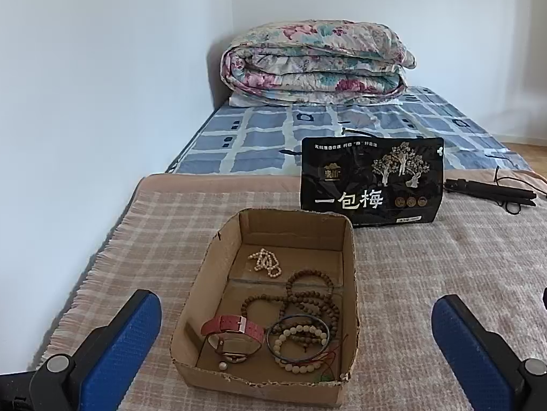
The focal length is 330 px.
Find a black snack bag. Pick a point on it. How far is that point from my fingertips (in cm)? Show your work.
Where the fingertips would meet: pixel (292, 287), depth ≈ 13.1 cm
Black snack bag: pixel (373, 180), depth ≈ 51.2 cm
Ahead = object depth - fingertip depth = 51.2 - 13.1 = 38.1 cm
Right of the fingertips ≈ 12.7 cm
Down from the fingertips ≈ -6.6 cm
Distance = √(ahead² + right² + down²) = √(38.1² + 12.7² + (-6.6)²) = 40.7 cm
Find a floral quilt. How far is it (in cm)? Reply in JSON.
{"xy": [319, 62], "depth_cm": 116.0}
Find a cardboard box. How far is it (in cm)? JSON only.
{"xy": [302, 238], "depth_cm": 48.3}
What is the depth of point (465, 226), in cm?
52.6
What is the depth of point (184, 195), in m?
0.630
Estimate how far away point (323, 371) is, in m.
0.311
